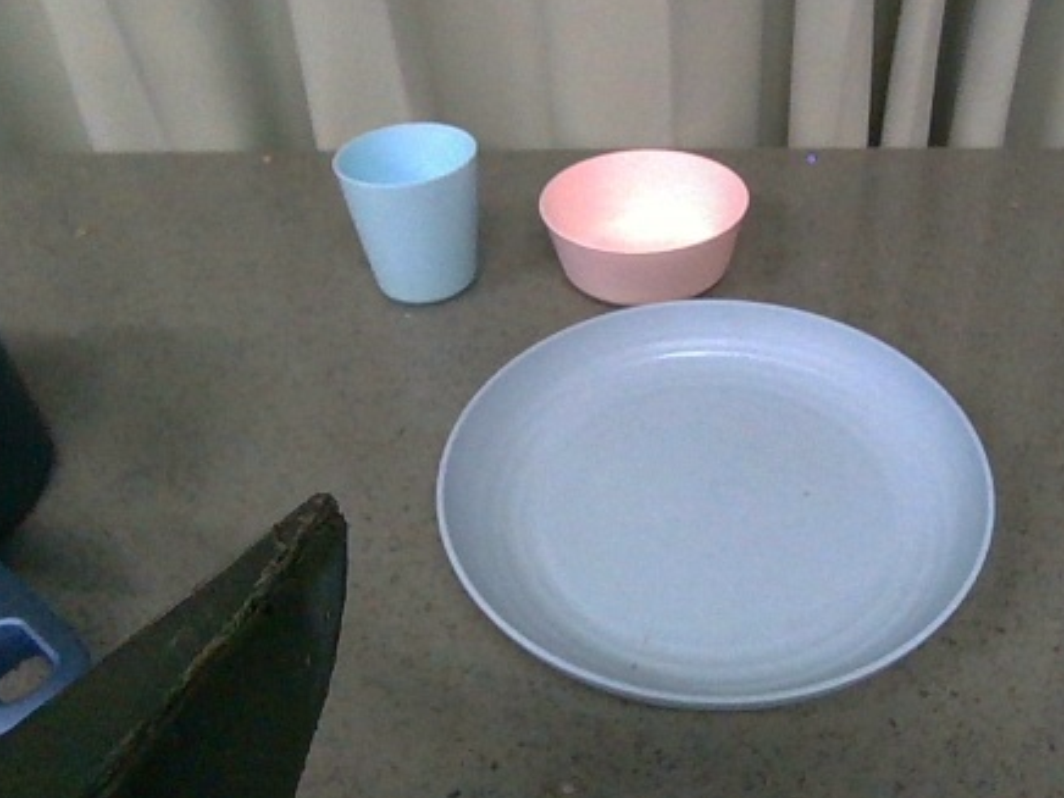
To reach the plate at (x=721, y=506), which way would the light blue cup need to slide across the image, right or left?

right

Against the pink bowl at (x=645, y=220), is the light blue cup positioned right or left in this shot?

left

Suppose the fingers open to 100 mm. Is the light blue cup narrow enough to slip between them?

yes

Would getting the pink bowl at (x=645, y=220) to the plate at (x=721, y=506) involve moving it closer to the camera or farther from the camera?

closer

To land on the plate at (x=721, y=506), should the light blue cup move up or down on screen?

down

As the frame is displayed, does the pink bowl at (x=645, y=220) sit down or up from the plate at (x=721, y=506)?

up

